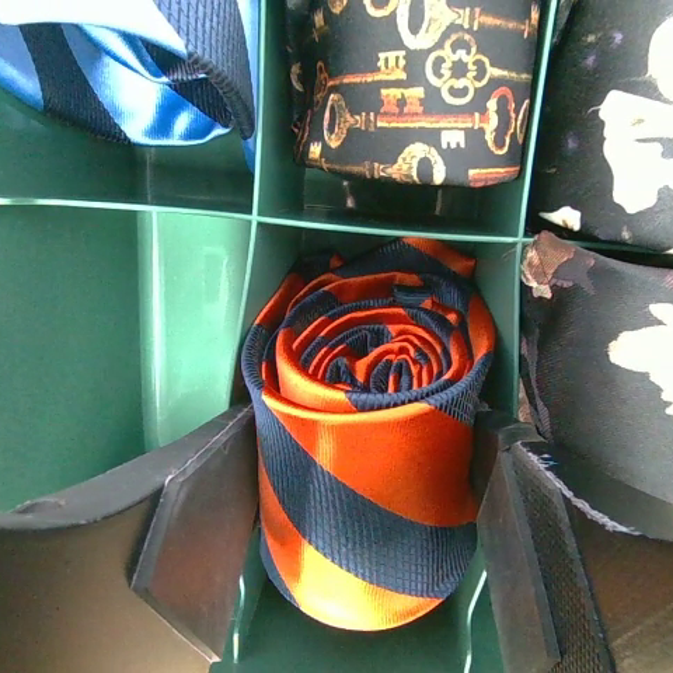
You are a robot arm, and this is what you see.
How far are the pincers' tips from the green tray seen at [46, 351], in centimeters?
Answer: 8.4
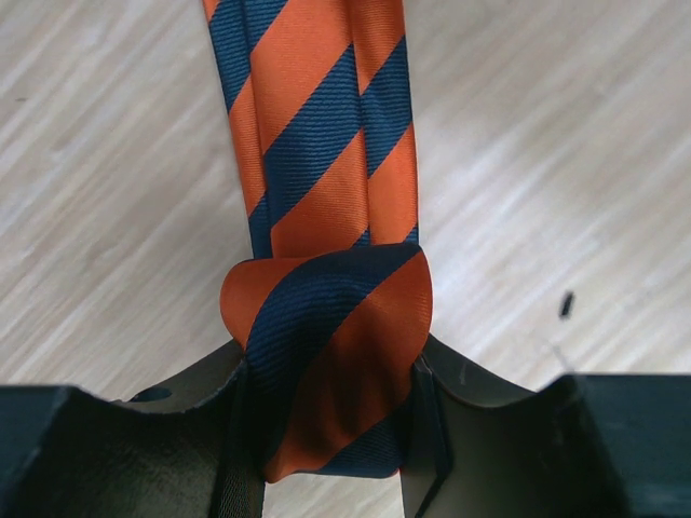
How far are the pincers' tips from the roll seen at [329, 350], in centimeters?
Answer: 5.1
